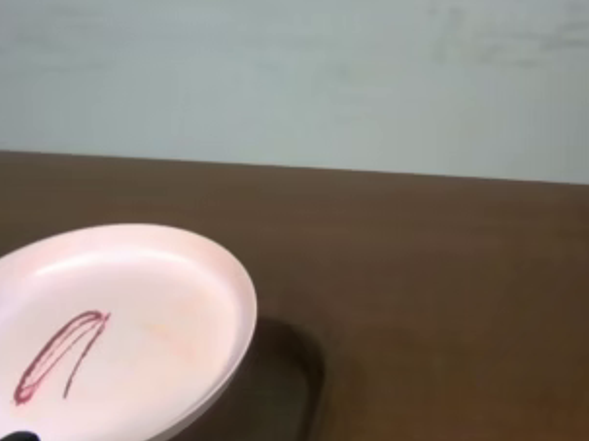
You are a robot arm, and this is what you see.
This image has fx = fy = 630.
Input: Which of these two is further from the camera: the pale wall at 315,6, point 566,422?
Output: The pale wall at 315,6.
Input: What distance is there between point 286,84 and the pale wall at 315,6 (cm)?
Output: 7.8 centimetres.
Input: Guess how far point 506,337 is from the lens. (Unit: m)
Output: 0.393 metres.
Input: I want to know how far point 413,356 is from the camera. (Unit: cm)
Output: 37.9 centimetres.
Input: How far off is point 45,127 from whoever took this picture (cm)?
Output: 68.8 centimetres.
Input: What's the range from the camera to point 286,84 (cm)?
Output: 61.7 centimetres.
